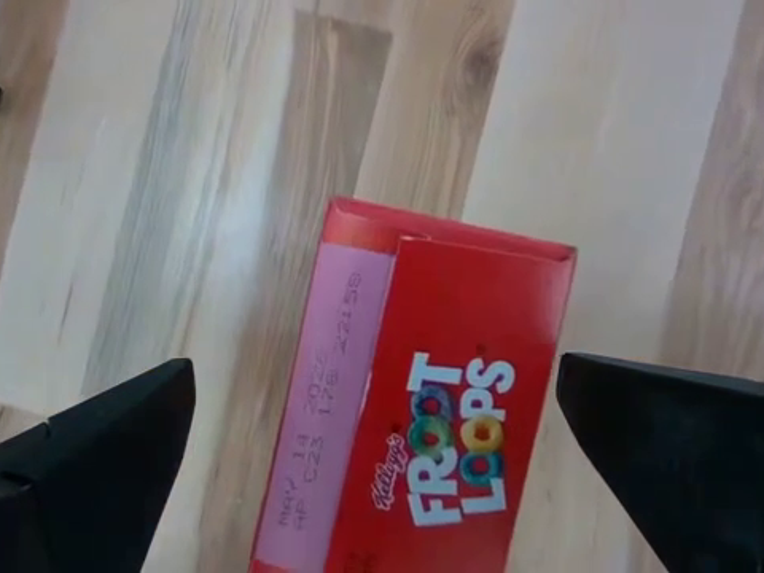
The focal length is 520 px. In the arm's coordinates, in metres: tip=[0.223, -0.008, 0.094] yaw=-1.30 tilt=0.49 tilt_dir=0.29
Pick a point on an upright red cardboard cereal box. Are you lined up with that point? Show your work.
Upright red cardboard cereal box: pixel (427, 406)
Going straight down, the gripper lands at: (375, 382)
Gap right in the picture ~ 0.011 m
Gap up in the picture ~ -0.005 m
Picture right, in the arm's axes = (cos(yaw), sin(yaw)) = (cos(-1.30), sin(-1.30)) = (0.267, -0.964)
Picture up, in the arm's axes = (-sin(yaw), cos(yaw)) = (0.964, 0.267)
Move = gap right * picture right + gap up * picture up = 0.011 * (0.267, -0.964) + (-0.005) * (0.964, 0.267) = (-0.002, -0.012) m
Goal = tip + move = (0.223, -0.008) + (-0.002, -0.012) = (0.221, -0.020) m
Distance to move = sqrt((-0.002)**2 + (-0.012)**2) = 0.012 m
Lined up (within 0.02 m)? 0.012 < 0.02, so yes
